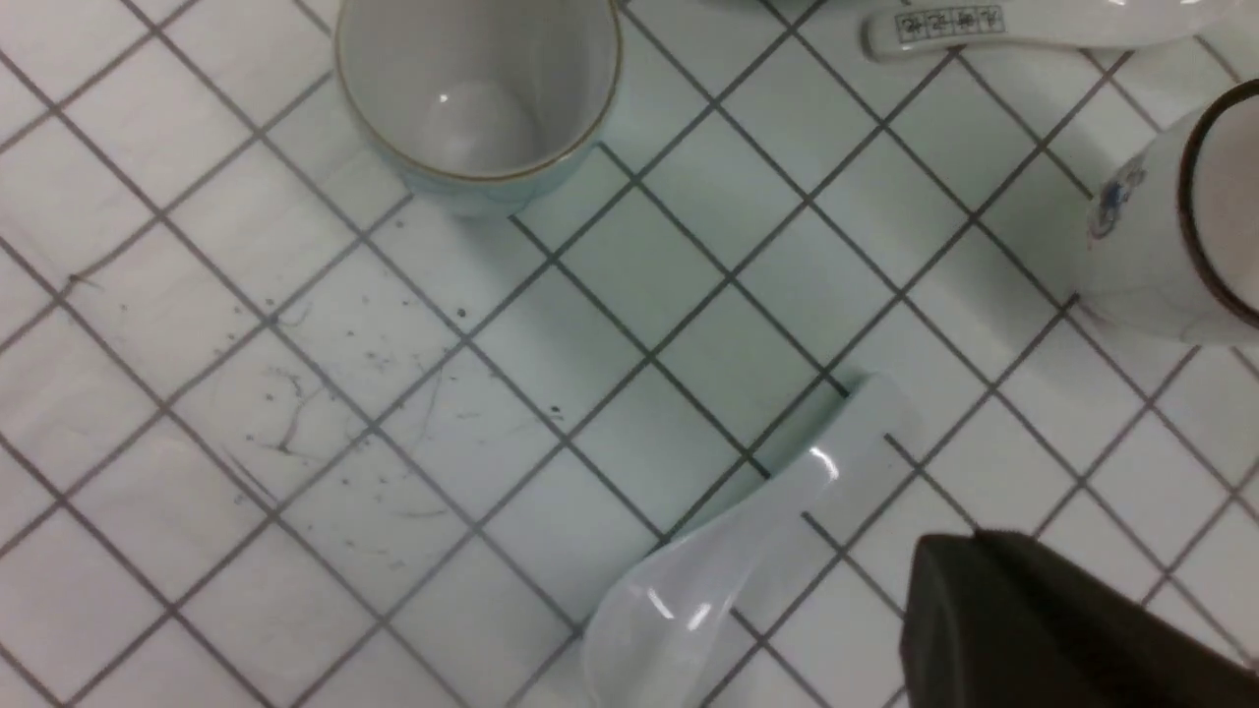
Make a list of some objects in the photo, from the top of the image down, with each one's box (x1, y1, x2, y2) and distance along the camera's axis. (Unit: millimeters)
1. white cup with brown rim: [333, 0, 623, 216], 306 mm
2. white cup with brown rim: [1077, 81, 1259, 344], 261 mm
3. white ceramic spoon: [581, 375, 910, 708], 284 mm

